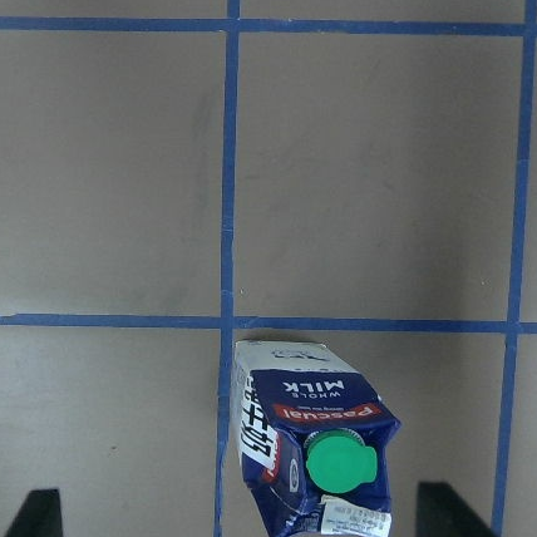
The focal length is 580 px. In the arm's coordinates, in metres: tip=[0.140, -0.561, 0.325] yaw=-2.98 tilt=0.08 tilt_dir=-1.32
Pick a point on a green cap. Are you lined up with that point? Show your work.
Green cap: pixel (341, 463)
Where the gripper would land: (211, 345)
Offset right in the image ≈ 0.062 m
Offset up in the image ≈ -0.037 m
Image right, in the arm's axes = (cos(yaw), sin(yaw)) = (cos(-2.98), sin(-2.98)) = (-0.987, -0.161)
Image up, in the arm's axes = (-sin(yaw), cos(yaw)) = (0.161, -0.987)
Move = offset right * image right + offset up * image up = 0.062 * (-0.987, -0.161) + (-0.037) * (0.161, -0.987) = (-0.067, 0.027) m
Goal = tip + move = (0.140, -0.561) + (-0.067, 0.027) = (0.073, -0.534) m
Distance to move = sqrt((-0.067)^2 + 0.027^2) = 0.072 m
Lined up (within 0.02 m)? 0.072 >= 0.02, so no
